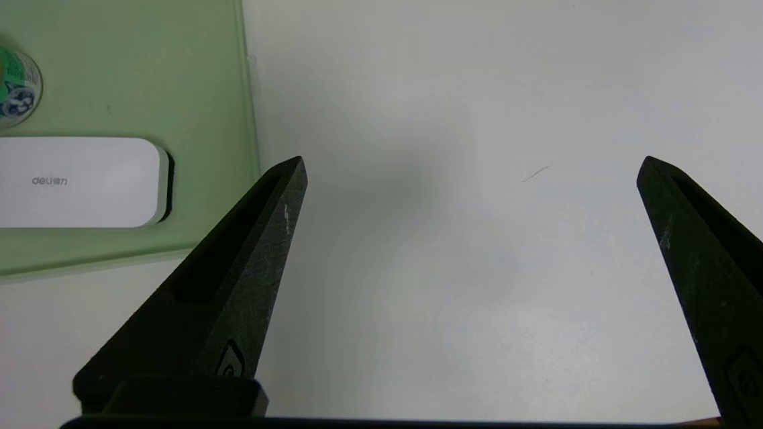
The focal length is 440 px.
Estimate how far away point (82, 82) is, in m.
0.325
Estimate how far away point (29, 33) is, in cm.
32.9
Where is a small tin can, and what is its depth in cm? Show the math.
Position in the image: (19, 72)
Opposite edges: (20, 53), (20, 122)
Span in pixels = 122 - 53 = 69 px
Actual span ~ 4.9 cm
Depth = focal length * actual span / span in pixels = 440 * 4.9 / 69 = 31.2 cm
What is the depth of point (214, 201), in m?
0.317
